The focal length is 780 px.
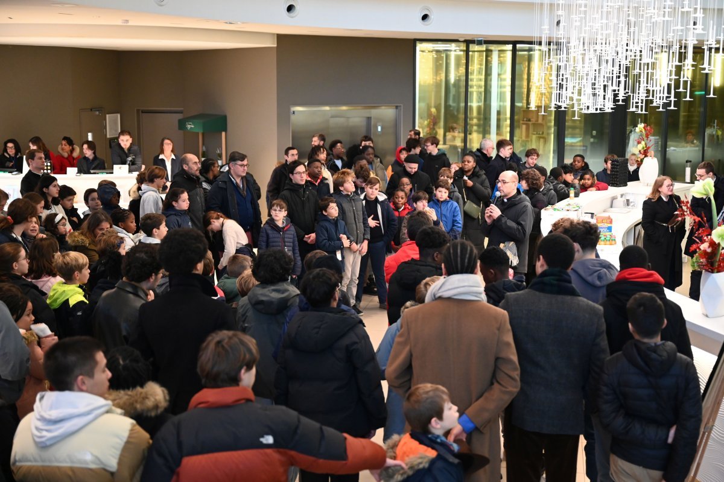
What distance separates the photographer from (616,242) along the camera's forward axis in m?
8.27

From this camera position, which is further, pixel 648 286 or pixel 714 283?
pixel 714 283

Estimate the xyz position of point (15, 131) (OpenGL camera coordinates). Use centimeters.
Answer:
(-692, 219, -1559)

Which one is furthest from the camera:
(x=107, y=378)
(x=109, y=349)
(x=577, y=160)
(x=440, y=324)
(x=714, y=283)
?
(x=577, y=160)

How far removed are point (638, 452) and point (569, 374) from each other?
1.62ft

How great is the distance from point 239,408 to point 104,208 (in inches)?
238

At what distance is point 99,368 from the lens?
9.88 ft

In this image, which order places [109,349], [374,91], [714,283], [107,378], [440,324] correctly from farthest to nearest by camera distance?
1. [374,91]
2. [714,283]
3. [109,349]
4. [440,324]
5. [107,378]

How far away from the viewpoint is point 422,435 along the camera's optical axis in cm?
329

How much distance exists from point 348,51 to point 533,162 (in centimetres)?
478

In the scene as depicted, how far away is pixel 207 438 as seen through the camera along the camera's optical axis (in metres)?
2.83

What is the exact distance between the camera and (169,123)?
1709 centimetres

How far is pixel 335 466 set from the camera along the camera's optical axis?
303 cm

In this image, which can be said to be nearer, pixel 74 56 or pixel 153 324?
pixel 153 324

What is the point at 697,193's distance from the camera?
705 centimetres

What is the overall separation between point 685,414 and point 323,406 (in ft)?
5.67

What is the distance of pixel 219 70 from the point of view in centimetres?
1531

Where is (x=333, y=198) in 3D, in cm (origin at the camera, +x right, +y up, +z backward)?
(-30, 46, -841)

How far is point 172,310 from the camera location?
396cm

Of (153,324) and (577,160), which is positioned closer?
(153,324)

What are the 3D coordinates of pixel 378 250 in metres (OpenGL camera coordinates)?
(0.19, -0.11, -9.02)

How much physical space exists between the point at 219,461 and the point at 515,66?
1522cm

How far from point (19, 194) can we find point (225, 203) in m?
3.51
